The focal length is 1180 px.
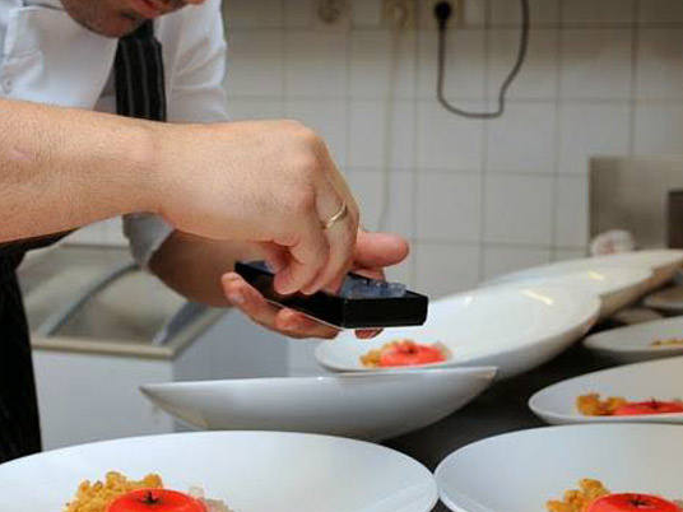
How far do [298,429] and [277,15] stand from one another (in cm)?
215

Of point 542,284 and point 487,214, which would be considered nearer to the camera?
point 542,284

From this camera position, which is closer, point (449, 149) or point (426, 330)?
point (426, 330)

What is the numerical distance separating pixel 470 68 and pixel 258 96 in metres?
0.57

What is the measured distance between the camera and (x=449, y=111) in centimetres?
299

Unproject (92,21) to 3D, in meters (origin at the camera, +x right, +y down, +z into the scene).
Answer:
(-0.26, -0.24, 1.21)

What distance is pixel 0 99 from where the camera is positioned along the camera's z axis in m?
0.84

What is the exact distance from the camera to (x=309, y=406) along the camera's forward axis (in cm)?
102

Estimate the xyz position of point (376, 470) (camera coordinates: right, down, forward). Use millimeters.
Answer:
(27, 167, 924)

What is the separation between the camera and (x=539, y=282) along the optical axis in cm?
167

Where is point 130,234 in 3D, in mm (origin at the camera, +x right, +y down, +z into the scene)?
(-280, -28, 1566)

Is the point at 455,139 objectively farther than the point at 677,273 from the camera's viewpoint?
Yes

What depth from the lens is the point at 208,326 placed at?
262 centimetres

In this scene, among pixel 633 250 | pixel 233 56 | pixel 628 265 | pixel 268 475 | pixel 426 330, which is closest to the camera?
pixel 268 475

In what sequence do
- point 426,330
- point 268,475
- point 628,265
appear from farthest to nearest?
1. point 628,265
2. point 426,330
3. point 268,475

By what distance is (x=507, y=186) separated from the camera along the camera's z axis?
2.98 m

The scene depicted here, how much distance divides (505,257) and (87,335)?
108 cm

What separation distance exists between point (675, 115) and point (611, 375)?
174 centimetres

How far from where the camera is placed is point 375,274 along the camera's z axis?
3.92 feet

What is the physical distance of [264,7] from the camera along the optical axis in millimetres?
3066

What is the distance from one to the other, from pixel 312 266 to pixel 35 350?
5.73ft

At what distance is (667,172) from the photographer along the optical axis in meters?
2.68

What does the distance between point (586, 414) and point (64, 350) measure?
5.26ft
